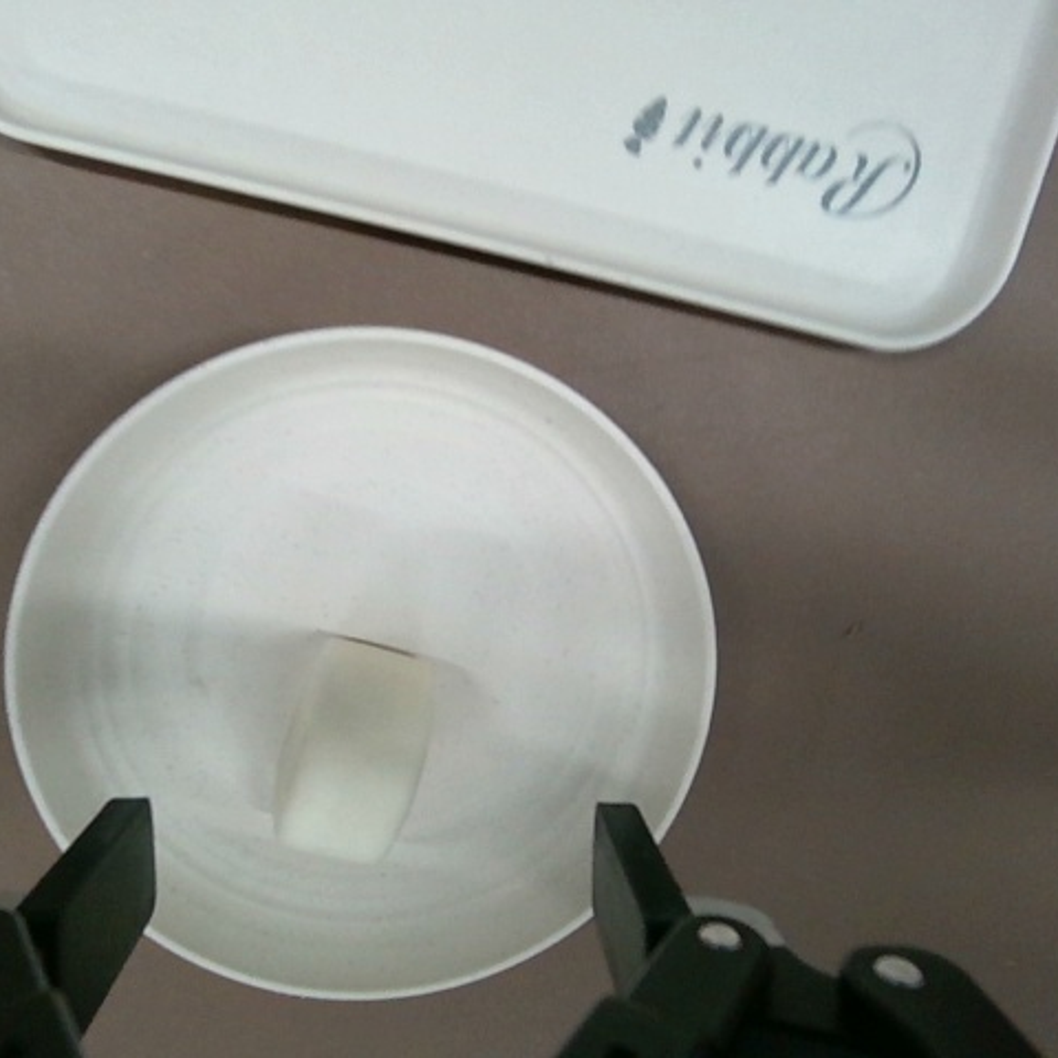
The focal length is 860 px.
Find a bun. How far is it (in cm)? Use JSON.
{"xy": [351, 748], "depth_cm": 22.7}
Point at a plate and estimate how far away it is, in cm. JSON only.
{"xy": [360, 461], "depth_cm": 24.5}
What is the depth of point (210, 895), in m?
0.257
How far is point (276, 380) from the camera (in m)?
0.236
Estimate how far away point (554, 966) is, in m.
0.291
